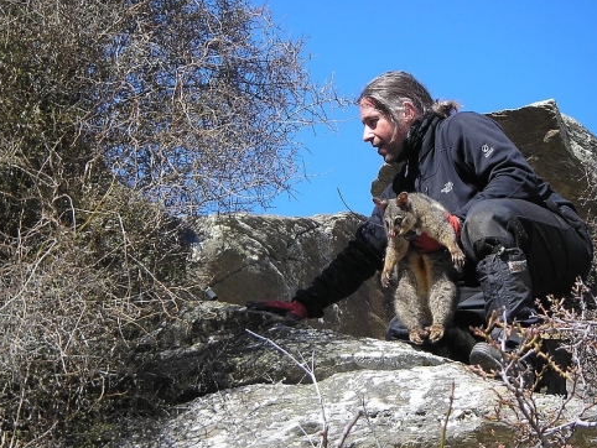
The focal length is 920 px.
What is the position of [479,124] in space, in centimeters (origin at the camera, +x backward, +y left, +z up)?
(-563, -111, 61)

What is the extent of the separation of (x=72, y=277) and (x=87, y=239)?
441mm

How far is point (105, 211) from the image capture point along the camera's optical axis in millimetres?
4790

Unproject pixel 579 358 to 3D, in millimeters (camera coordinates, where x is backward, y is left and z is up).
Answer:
(-3006, -920, -441)

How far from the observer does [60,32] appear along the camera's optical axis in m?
5.22

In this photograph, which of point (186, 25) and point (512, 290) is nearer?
point (512, 290)

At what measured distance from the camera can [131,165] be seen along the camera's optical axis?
5.25m

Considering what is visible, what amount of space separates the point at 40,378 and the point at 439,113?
311 centimetres

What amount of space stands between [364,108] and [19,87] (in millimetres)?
2210

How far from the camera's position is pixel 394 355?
5162 millimetres

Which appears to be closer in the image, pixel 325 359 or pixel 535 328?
pixel 535 328

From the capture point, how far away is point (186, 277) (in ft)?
17.6

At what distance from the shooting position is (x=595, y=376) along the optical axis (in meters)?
4.61

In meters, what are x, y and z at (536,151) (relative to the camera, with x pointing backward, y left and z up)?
(-7.96, -2.07, 0.63)

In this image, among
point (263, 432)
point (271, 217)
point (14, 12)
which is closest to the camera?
point (263, 432)

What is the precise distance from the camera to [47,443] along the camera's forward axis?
163 inches

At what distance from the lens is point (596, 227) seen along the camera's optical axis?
7.58 metres

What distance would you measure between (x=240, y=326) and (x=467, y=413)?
178 cm

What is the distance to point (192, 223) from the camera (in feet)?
17.7

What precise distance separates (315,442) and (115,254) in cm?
145

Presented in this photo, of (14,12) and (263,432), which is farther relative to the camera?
(14,12)

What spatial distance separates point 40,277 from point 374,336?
430cm

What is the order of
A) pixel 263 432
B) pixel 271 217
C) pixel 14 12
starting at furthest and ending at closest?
pixel 271 217, pixel 14 12, pixel 263 432
